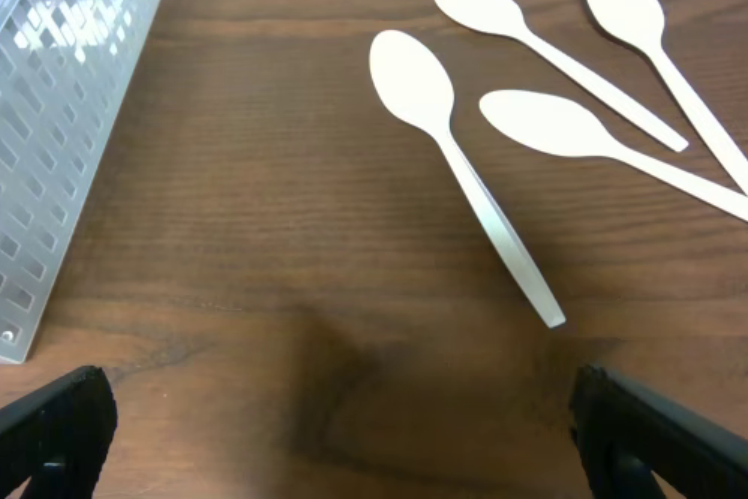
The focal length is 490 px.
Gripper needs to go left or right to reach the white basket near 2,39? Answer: Looks like left.
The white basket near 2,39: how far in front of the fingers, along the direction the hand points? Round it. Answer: Something like 0.12 meters.
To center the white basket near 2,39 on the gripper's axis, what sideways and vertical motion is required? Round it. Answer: It's 0.12 meters left and 0.06 meters up in the gripper's frame.
